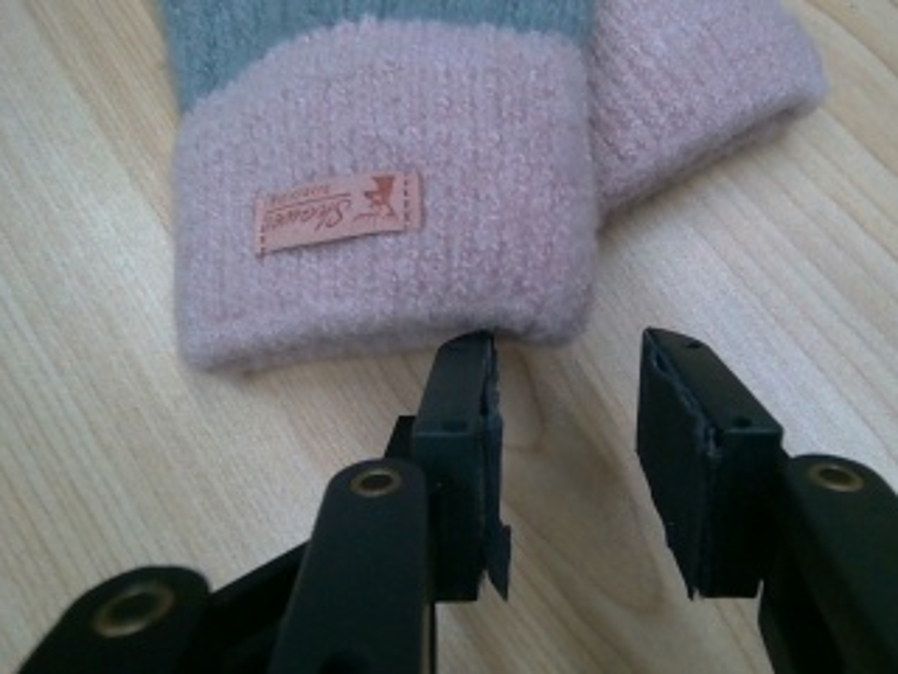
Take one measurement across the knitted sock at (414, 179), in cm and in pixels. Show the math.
Physical size ≈ 8.0 cm
Endpoints: (174, 186), (592, 174)
Size in the image = sqrt((592 - 174)^2 + (186 - 174)^2) = 418 px
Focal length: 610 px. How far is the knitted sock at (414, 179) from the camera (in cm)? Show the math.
Distance from the camera = focal length * physical size / size in the image = 610 * 8.0 / 418 = 11.7 cm
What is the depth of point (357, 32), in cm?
11.1
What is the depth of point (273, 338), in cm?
10.6
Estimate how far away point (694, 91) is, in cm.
12.4
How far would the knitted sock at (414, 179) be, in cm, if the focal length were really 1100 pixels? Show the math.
Distance from the camera = focal length * physical size / size in the image = 1100 * 8.0 / 418 = 21.1 cm
